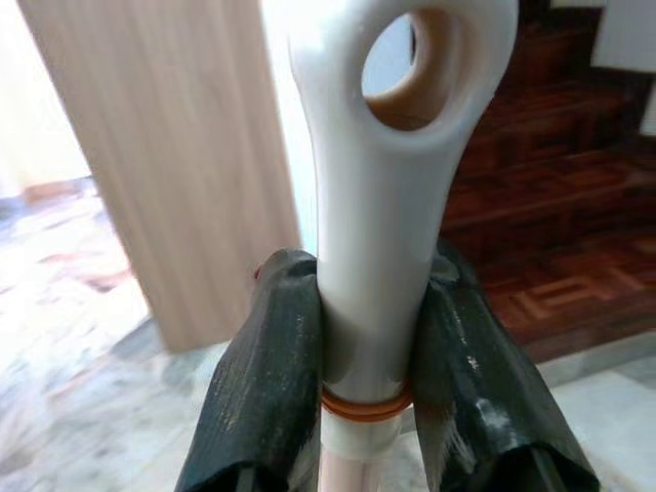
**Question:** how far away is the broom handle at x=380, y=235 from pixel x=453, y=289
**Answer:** Around 2.0 cm.

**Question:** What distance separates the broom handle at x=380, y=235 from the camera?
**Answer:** Maybe 6.5 cm.

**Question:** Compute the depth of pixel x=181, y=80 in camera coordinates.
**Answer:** Roughly 88.1 cm.

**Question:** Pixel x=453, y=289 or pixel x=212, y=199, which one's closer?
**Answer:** The closer one is pixel x=453, y=289.

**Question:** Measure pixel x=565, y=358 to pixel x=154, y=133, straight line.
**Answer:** roughly 100.8 cm

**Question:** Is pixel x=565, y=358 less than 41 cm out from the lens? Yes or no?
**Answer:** no

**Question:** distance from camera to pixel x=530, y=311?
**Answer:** About 90.0 cm.

